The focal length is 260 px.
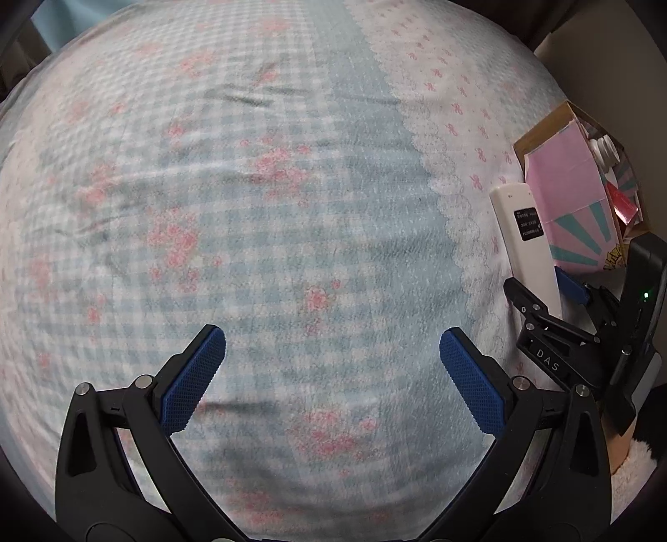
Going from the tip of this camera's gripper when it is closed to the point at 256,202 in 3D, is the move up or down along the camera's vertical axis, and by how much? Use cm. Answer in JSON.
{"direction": "up", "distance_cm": 7.0}

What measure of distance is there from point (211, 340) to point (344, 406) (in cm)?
9.7

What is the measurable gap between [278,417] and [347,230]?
0.13 meters

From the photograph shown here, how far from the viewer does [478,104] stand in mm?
237

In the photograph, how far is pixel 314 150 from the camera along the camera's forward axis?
184 mm

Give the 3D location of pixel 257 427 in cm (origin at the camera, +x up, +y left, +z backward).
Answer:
(-11.0, 4.8, -13.1)

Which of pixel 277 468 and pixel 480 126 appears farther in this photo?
pixel 480 126

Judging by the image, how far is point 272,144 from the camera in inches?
7.02

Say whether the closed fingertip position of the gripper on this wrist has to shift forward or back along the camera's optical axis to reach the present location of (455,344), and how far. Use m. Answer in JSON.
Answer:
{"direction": "back", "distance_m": 0.034}

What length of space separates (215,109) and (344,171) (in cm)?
12.6

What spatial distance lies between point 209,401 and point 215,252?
0.10 m

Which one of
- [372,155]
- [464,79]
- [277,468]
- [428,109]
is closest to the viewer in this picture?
[277,468]

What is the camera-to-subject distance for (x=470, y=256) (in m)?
0.19

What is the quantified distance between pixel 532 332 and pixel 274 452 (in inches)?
7.61

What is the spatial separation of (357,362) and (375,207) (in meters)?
0.11

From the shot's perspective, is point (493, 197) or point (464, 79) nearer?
point (493, 197)

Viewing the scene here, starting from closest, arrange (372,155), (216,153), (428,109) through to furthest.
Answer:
(216,153) → (372,155) → (428,109)

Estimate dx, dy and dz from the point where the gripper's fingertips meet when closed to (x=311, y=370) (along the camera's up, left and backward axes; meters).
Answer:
(-0.037, 0.014, -0.017)

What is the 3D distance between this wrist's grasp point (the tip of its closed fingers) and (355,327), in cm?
3.3

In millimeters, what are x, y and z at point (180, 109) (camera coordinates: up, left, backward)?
(128, 135, -170)

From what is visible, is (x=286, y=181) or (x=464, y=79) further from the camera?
(x=464, y=79)

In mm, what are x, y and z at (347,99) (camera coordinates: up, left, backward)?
(140, -12, -202)

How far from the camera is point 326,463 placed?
131mm

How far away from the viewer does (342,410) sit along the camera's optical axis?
14.4 centimetres

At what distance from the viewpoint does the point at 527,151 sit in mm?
214

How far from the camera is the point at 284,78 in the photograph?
7.73 inches

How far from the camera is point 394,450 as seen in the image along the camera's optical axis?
140 mm
